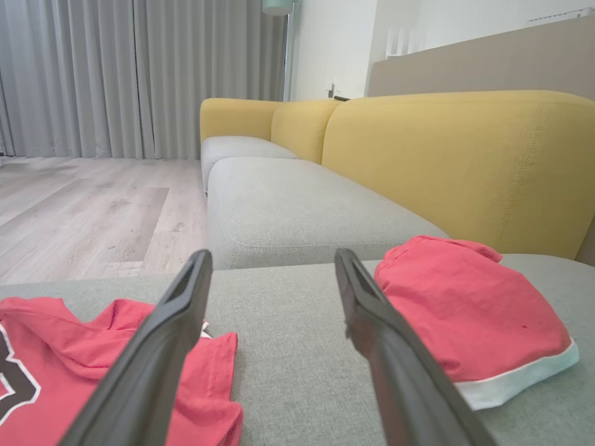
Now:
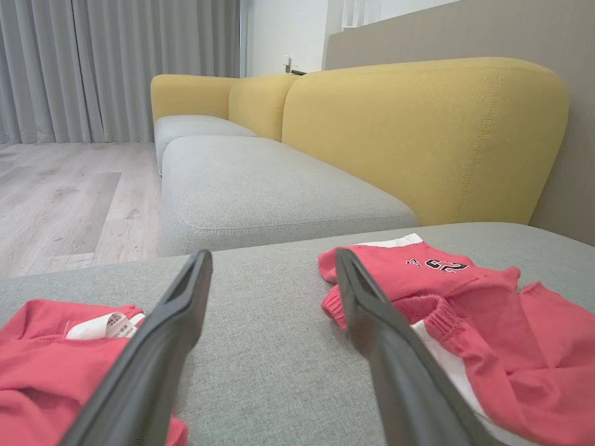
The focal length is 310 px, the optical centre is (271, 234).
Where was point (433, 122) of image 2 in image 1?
[474, 152]
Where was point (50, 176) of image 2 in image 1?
[106, 189]
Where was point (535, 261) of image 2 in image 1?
[573, 296]
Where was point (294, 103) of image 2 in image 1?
[336, 128]
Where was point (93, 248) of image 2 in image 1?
[142, 257]
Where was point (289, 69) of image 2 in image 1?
[332, 94]
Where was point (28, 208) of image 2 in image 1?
[86, 217]
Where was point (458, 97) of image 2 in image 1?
[500, 129]
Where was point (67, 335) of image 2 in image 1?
hidden
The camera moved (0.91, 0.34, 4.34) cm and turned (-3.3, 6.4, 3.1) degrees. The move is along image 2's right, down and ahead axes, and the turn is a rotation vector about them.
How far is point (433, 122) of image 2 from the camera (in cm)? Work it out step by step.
In image 1: (474, 152)
Lens distortion: small
With the camera's turn undone = (474, 152) rotated by (3.3, -6.4, -3.1) degrees = (426, 129)
Parallax in x = 426 - 433 = -7 px, too small to triangulate
Estimated depth ≈ 73.0 cm
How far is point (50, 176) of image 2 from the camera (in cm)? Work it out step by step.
In image 1: (106, 189)
Lens distortion: small
With the camera's turn undone = (106, 189) rotated by (3.3, -6.4, -3.1) degrees = (54, 177)
Parallax in x = 54 - 50 = 4 px, too small to triangulate
Estimated depth ≈ 192.8 cm
